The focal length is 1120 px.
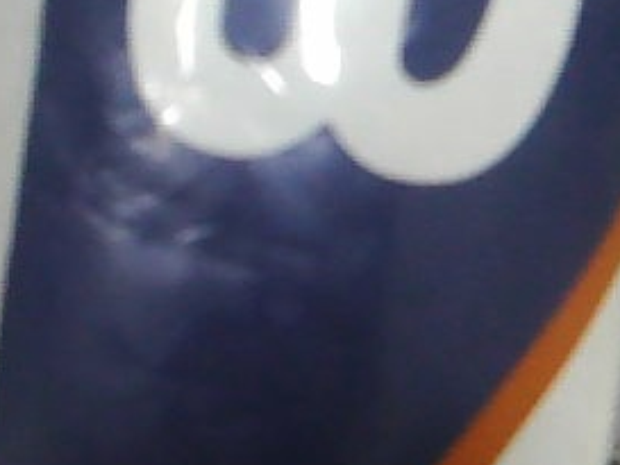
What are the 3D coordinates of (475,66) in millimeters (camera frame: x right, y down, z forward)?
(11, -12, 80)

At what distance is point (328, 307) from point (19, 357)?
0.022 m

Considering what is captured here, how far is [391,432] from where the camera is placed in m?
0.082

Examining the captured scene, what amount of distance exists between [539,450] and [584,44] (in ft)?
0.100

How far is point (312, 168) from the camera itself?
0.078 meters

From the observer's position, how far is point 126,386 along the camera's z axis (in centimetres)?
7.8

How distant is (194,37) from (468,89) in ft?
0.065

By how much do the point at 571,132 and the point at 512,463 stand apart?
0.025m

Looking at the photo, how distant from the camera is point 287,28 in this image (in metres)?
0.077

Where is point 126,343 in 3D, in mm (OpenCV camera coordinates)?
(-13, 8, 77)

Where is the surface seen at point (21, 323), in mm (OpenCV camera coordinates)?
(-20, 6, 77)

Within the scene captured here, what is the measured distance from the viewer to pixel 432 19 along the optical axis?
79 millimetres

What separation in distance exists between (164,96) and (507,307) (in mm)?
29

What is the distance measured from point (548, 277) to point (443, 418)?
1.3cm

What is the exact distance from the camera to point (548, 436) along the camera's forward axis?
0.088 m

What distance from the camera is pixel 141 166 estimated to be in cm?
7.6

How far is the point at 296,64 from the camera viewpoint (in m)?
0.077

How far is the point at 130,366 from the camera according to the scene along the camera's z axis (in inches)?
3.05
